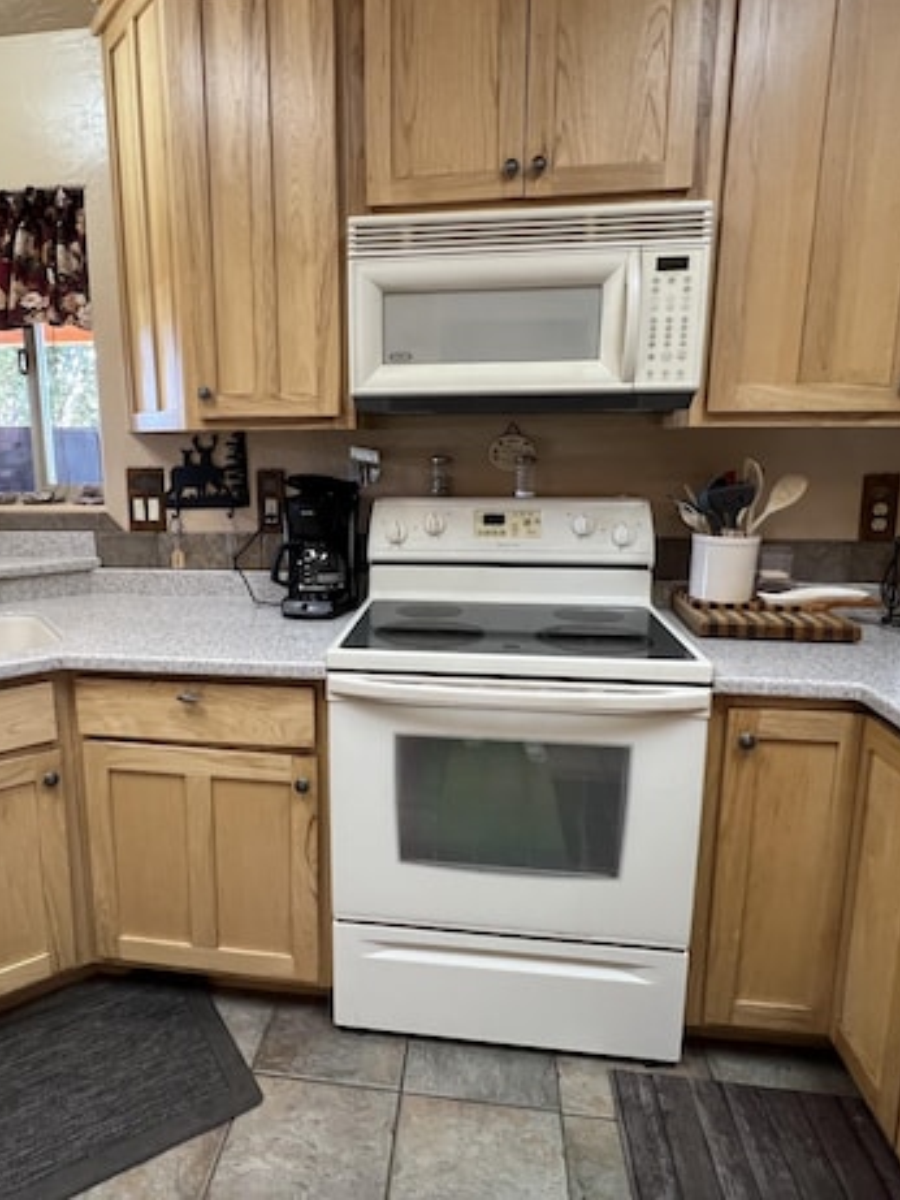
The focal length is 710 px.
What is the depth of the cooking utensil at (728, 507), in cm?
172.3
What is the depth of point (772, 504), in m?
1.733
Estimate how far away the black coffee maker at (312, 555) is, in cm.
182.0
